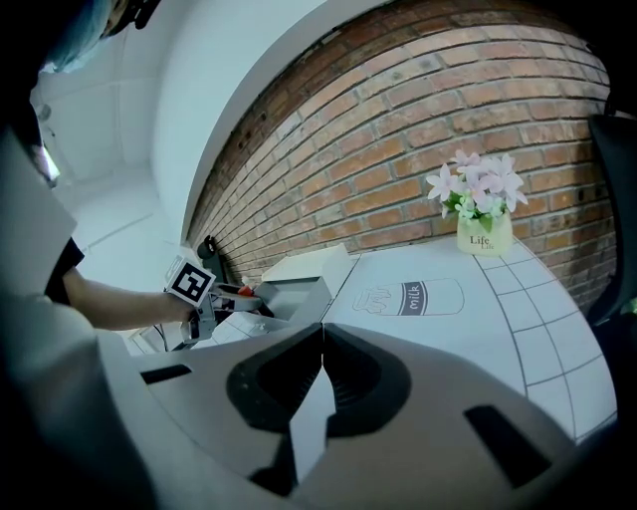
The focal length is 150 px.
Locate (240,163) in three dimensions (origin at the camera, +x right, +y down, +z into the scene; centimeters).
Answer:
(-39.8, -42.5, 62.1)

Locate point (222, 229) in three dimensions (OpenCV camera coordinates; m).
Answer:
(-0.760, -0.164, 1.022)

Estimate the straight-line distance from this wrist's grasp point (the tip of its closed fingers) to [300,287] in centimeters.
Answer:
30.7

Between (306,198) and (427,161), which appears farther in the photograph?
(306,198)

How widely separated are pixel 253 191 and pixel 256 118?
0.327 m

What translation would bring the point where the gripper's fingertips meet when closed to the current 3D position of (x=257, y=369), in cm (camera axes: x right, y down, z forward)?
(-2.0, -0.4, -5.6)

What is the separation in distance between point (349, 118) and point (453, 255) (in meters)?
0.439

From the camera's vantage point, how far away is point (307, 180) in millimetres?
493

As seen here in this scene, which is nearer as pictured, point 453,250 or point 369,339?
point 369,339

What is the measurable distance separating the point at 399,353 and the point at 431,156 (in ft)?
1.399

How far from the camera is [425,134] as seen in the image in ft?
0.878

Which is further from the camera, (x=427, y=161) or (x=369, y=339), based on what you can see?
(x=427, y=161)

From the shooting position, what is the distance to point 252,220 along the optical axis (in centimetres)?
76.0

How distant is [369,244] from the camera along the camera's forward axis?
0.483 m

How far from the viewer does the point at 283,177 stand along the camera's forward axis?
0.537 m

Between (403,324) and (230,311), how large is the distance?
12.52 inches

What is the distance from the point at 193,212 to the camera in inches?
45.58

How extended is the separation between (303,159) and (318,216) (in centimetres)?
20.5

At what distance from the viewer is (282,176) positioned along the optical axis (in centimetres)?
53.8

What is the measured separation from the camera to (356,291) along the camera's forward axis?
0.325 meters

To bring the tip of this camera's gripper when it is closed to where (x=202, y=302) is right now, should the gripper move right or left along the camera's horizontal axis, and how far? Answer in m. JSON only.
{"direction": "left", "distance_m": 0.212}

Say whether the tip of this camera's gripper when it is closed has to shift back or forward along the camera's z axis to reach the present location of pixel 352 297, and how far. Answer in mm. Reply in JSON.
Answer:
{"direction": "forward", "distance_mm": 207}

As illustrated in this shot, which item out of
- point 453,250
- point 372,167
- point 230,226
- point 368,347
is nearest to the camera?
point 368,347

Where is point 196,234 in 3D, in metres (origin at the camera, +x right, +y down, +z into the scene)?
(-1.505, -0.198, 1.495)

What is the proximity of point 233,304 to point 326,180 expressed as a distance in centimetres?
43.0

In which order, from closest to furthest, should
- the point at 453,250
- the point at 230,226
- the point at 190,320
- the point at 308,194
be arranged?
the point at 190,320, the point at 453,250, the point at 308,194, the point at 230,226

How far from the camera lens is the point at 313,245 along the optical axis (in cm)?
61.4
